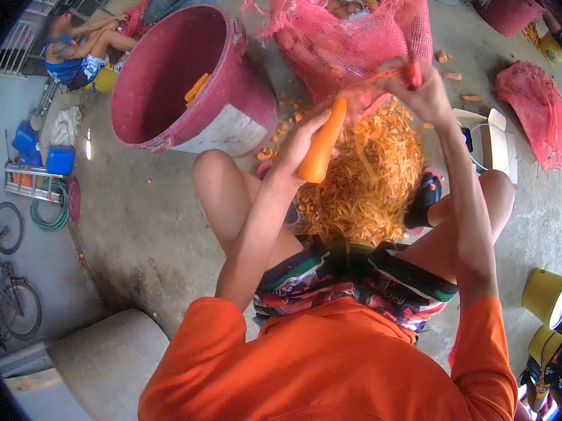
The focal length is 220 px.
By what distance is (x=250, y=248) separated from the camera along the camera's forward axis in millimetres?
346

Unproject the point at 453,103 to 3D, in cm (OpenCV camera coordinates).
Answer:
(73.5, -46.5, 62.8)

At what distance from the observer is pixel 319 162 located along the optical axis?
0.31 meters

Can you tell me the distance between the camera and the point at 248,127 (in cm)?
64.1

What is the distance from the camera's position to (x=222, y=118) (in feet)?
1.64

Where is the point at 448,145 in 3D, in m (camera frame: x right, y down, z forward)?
(0.257, -0.102, 0.249)

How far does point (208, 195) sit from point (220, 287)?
6.67 inches

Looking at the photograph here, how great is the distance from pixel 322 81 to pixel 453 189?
350 millimetres

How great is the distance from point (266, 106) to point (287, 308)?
0.62 m

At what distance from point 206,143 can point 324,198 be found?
462 mm

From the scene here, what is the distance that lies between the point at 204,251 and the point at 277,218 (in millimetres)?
753

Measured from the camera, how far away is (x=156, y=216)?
1065mm

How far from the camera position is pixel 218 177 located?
38.9cm

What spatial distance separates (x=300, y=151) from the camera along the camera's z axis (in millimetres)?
309

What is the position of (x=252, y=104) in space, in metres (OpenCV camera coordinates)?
(-0.087, -0.316, 0.588)

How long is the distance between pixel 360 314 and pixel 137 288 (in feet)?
4.72

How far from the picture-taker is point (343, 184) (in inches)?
29.28

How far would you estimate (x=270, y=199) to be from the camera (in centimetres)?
33.2
